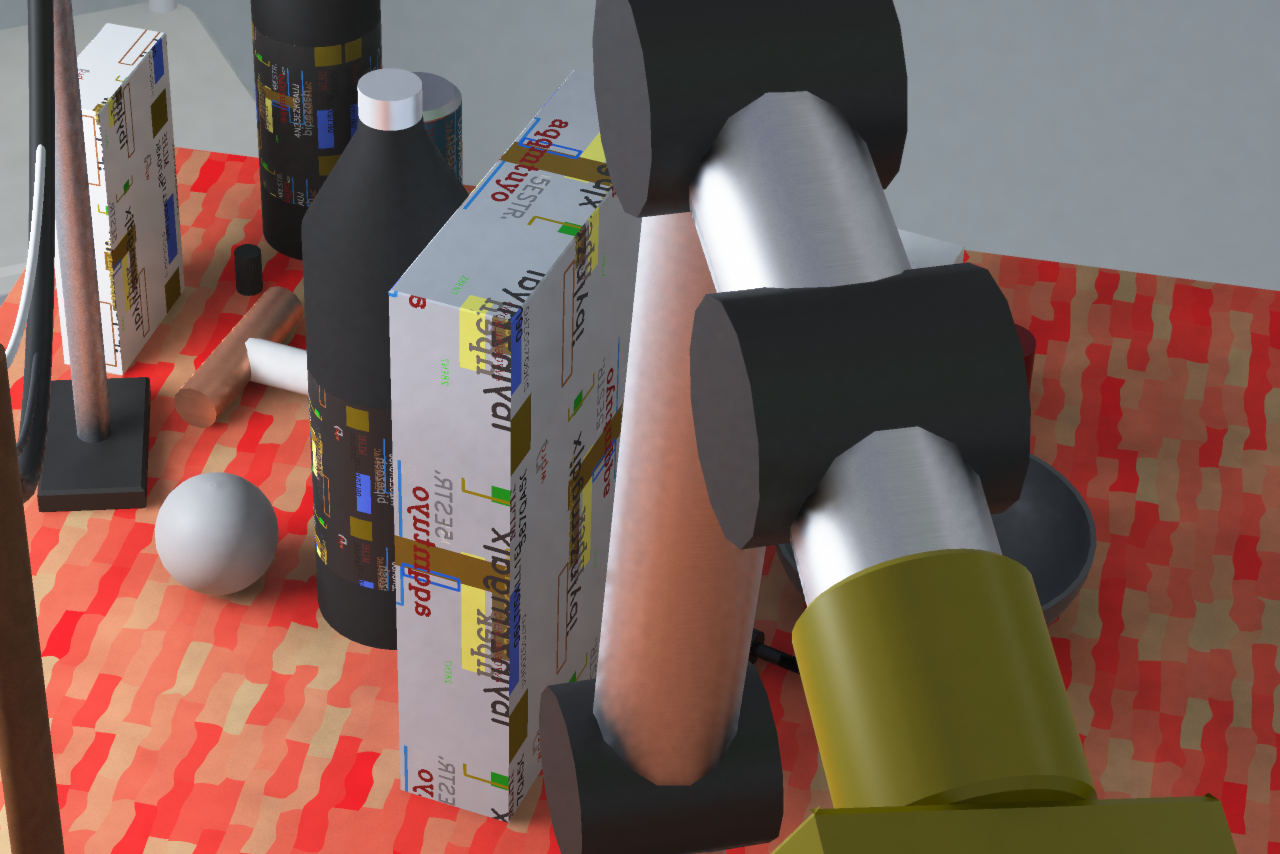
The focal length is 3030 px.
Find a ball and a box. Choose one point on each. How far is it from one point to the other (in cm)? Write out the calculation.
Ball: pixel (216, 533), depth ≈ 155.1 cm
Box: pixel (129, 188), depth ≈ 170.1 cm
Difference across the image ≈ 20.1 cm
Depth difference = 170.1 − 155.1 = 15.0 cm
Straight-line distance = √(difference across the image² + depth difference²) = √(20.1² + 15.0²) = 25.1 cm
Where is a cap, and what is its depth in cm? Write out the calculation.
Pixel: (248, 269)
Edges: (247, 244), (249, 295)
Span in the image = √((249 − 247)² + (295 − 244)²) = 51 px
True span ≈ 3.1 cm
Distance = focal length × true span ÷ span in the image = 3030 × 3.1 ÷ 51 = 184.2 cm
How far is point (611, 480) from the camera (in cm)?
148.3
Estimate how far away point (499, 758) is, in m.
1.44
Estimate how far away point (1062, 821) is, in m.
0.86
